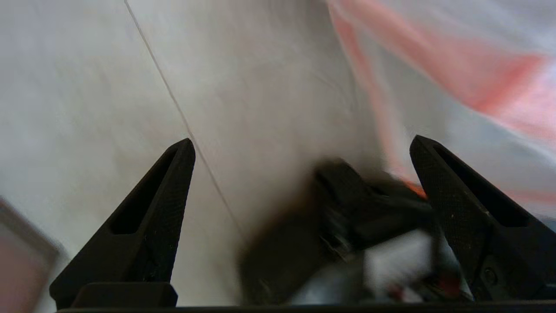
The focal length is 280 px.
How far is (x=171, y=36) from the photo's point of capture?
42.2 centimetres

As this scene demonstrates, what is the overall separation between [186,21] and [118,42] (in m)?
0.099

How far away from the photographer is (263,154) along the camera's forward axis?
0.587 m

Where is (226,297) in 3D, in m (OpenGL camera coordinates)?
(-0.128, -0.348, -0.720)

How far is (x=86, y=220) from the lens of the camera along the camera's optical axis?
0.514m

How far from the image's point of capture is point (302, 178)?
634mm

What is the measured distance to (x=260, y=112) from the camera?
1.775 ft

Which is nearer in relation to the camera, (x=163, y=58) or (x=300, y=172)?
(x=163, y=58)

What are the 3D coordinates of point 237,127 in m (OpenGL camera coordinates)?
(-0.073, 0.061, -0.541)

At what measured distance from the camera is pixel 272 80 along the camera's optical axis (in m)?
0.516

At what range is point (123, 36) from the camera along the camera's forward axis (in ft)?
1.315

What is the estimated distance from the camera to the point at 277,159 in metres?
0.601

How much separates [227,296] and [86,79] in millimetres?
572

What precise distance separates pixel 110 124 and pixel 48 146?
9.9cm

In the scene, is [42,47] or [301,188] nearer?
[42,47]

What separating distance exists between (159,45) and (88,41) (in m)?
0.091

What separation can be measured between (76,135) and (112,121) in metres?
0.061

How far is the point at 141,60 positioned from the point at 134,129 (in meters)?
0.112

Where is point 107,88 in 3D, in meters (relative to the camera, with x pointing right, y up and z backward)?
(-0.254, 0.107, -0.426)

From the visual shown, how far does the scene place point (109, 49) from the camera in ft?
1.323
